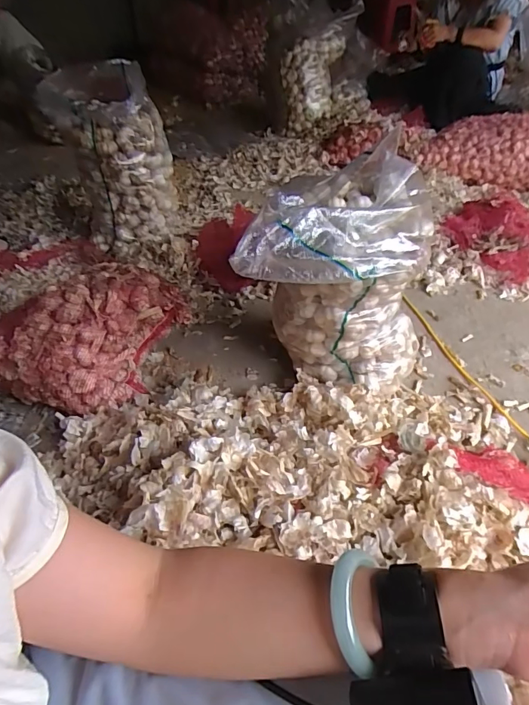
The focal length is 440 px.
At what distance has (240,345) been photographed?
115.1cm

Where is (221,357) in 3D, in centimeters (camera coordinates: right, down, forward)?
(-11.0, 1.2, 113.0)

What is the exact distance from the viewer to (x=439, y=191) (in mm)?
1697

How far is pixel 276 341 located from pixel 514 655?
3.039 ft

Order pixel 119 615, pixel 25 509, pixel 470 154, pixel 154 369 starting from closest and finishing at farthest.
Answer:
pixel 25 509, pixel 119 615, pixel 154 369, pixel 470 154

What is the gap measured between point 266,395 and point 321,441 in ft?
0.58

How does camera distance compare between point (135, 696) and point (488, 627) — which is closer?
point (488, 627)

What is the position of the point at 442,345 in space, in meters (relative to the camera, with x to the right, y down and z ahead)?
(0.472, -0.019, 1.160)

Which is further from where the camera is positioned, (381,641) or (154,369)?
(154,369)

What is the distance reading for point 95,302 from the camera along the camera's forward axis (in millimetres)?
897

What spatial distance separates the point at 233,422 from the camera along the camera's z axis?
36.67 inches

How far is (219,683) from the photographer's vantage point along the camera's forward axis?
0.29 meters

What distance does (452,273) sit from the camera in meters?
1.35

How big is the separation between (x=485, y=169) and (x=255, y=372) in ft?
4.52

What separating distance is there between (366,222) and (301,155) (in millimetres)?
1408

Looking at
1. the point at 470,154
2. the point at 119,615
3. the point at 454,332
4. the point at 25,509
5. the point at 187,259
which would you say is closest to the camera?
the point at 25,509

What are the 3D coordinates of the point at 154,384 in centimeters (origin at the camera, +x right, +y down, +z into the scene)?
(-26.3, 7.7, 104.5)

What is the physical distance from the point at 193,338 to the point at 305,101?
1421 millimetres

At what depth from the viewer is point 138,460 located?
0.82m

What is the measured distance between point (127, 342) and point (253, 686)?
2.446 feet

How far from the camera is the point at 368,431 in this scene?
88.2 cm

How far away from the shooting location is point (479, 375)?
1087mm

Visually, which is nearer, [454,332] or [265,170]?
[454,332]
